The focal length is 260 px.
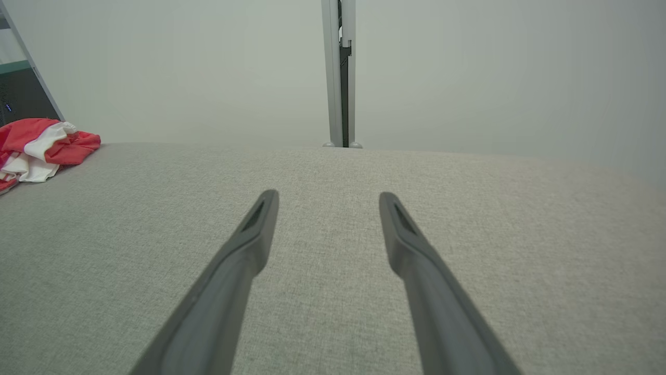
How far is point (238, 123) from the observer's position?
0.760 metres

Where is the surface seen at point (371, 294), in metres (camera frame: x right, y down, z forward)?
(0.029, 0.081, 0.186)

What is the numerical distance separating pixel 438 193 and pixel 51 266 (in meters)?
0.397

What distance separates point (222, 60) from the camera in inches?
26.41

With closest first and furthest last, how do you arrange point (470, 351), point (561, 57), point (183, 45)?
point (470, 351) < point (561, 57) < point (183, 45)

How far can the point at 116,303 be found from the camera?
191 millimetres

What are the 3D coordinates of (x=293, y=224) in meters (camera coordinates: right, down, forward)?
(-0.038, 0.040, 0.253)

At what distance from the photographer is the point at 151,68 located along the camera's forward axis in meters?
0.720

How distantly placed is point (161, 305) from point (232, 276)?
17.1 centimetres

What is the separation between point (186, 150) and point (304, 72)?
14.02 inches

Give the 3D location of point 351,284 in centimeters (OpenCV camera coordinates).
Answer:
(1.5, 7.7, 19.4)

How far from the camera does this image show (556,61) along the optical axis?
52.9cm

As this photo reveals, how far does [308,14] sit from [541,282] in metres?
0.646

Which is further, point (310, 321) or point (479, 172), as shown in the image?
point (479, 172)

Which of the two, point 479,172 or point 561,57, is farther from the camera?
point 561,57

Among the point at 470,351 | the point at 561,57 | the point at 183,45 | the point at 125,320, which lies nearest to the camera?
the point at 470,351

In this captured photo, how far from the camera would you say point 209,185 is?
1.076ft

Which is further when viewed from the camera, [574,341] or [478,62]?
[478,62]

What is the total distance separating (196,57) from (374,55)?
0.472 m

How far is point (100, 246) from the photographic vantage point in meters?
0.243

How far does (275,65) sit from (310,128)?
184 mm

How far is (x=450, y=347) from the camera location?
2.14 inches

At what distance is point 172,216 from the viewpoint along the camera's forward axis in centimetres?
27.4
